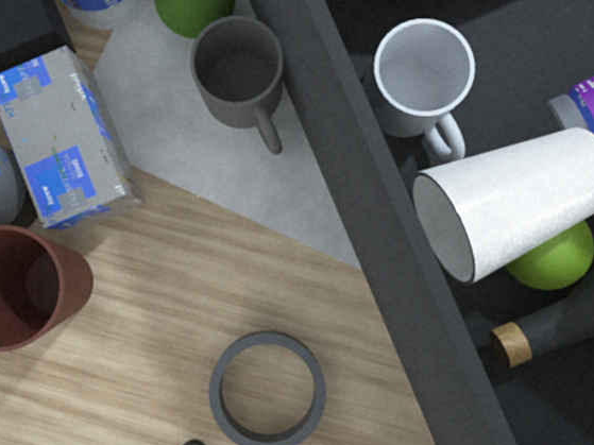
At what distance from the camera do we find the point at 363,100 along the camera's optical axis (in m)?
0.30

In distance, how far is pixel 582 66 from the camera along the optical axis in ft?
1.74

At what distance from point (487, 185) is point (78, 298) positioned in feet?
0.99

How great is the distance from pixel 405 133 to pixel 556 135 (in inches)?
4.87

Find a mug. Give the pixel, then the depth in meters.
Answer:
(421, 83), 0.520 meters

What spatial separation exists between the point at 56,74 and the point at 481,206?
0.32 meters

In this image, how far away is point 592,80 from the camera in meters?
0.44

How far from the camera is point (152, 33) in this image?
0.52 m

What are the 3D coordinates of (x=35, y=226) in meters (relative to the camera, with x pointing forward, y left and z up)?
(0.511, 0.223, -0.004)

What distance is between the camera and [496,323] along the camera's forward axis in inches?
20.20

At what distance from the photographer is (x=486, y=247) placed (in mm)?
380

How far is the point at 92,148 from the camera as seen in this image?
446 mm

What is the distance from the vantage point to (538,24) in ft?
1.74

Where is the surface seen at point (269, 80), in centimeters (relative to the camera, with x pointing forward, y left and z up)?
(52.0, 2.4, 12.1)
